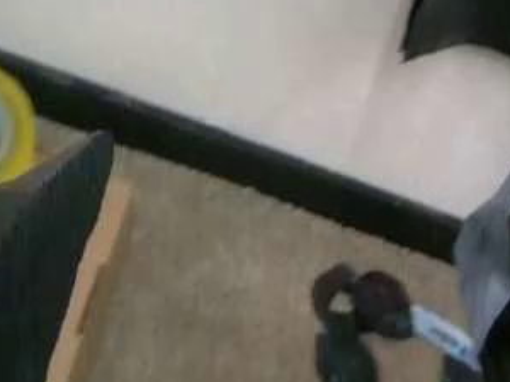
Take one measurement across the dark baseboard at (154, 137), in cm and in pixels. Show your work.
Physical size ≈ 4.4 cm
Endpoints: (149, 152), (164, 110)
Apparent size = sqrt((164 - 149)^2 + (152 - 110)^2) = 45 px
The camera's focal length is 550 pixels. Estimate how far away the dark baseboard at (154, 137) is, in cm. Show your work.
Depth = focal length * physical size / apparent size = 550 * 4.4 / 45 = 53.8 cm
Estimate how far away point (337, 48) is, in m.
0.497
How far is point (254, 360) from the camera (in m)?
0.505
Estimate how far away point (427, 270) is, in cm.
61.9
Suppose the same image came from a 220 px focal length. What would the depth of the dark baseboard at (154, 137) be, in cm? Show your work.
Depth = focal length * physical size / apparent size = 220 * 4.4 / 45 = 21.5 cm
